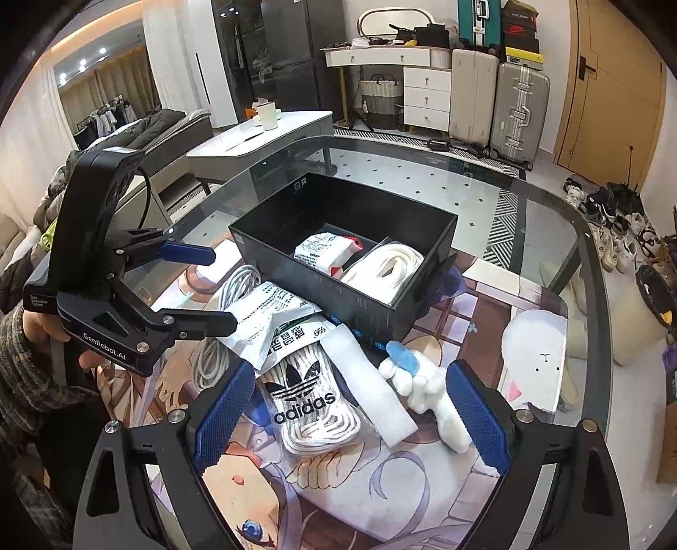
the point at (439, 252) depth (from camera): 19 cm
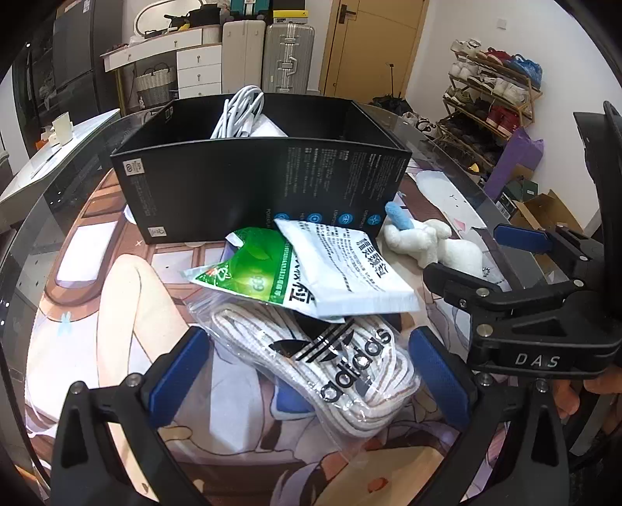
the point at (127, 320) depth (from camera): 11 cm
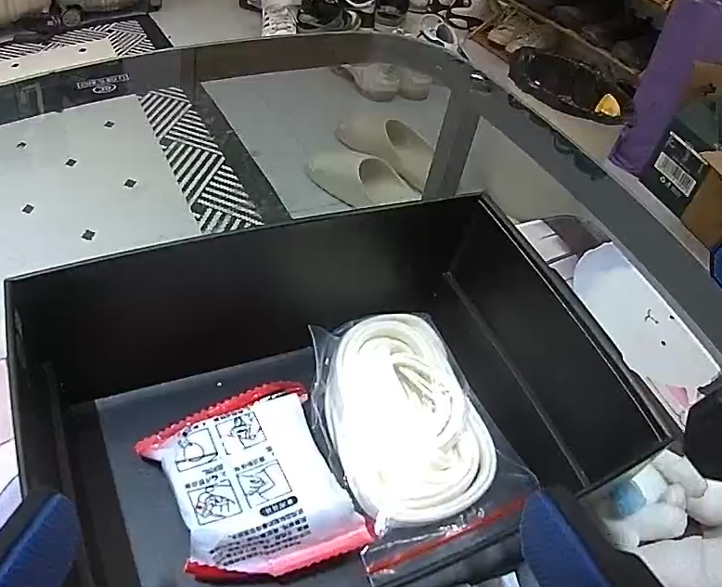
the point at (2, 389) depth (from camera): 20 cm
